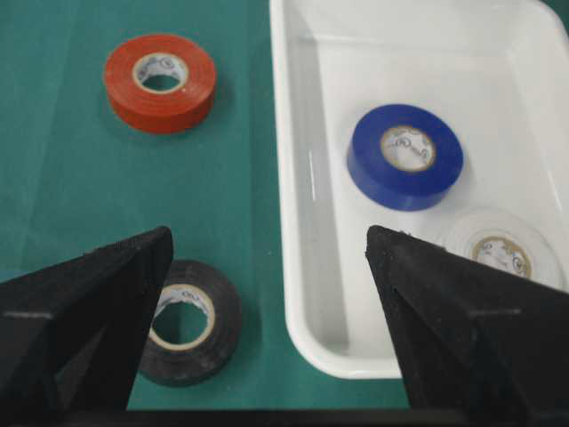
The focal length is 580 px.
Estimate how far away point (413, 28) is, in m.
0.435
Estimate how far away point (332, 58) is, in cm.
42.6
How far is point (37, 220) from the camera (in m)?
0.332
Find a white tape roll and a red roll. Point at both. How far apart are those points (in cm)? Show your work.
White tape roll: at (492, 237), depth ≈ 34.6 cm
Red roll: at (172, 110), depth ≈ 36.3 cm
Offset in the image plane ≈ 21.1 cm
Depth offset = 36.3 − 34.6 = 1.7 cm
Total distance = √(offset in the image plane² + depth offset²) = √(21.1² + 1.7²) = 21.2 cm
